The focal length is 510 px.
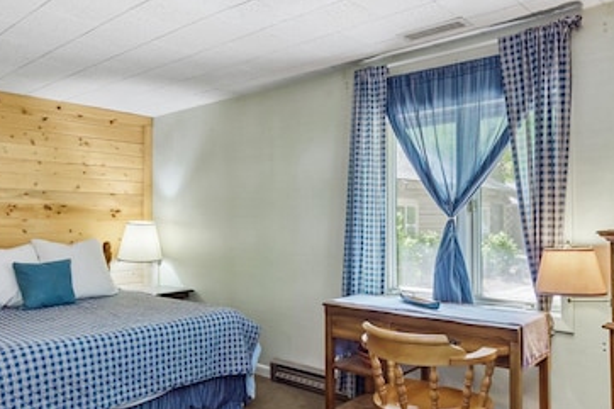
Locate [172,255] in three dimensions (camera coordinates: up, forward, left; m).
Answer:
(-0.50, 4.93, 1.29)

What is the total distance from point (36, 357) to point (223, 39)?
1963 millimetres

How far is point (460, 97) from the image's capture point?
2.96m

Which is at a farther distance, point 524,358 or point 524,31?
point 524,31

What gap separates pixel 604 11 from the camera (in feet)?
8.30

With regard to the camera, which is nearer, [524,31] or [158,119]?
[524,31]

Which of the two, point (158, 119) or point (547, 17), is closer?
point (547, 17)

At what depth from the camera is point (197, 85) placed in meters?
4.04

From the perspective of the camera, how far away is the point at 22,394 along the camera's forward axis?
2.30 metres

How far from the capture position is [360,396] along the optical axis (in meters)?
2.97

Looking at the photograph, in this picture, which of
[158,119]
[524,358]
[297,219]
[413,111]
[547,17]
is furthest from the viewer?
[158,119]

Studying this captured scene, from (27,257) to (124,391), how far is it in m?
1.71

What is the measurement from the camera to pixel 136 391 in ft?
8.86

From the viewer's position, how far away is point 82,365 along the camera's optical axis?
253cm

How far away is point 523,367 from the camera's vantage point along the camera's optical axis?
2.16m

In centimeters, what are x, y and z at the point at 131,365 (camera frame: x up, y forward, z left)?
(-87, 270, 94)

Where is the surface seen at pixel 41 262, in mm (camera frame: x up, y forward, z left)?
(-439, 3826, 1956)

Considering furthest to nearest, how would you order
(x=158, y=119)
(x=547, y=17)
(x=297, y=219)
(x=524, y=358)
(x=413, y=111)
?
(x=158, y=119) > (x=297, y=219) > (x=413, y=111) > (x=547, y=17) > (x=524, y=358)

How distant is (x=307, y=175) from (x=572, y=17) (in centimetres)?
195

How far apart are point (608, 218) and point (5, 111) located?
14.3 ft

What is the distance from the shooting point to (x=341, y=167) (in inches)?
143

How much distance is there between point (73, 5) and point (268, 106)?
68.2 inches

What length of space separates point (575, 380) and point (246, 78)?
290 cm
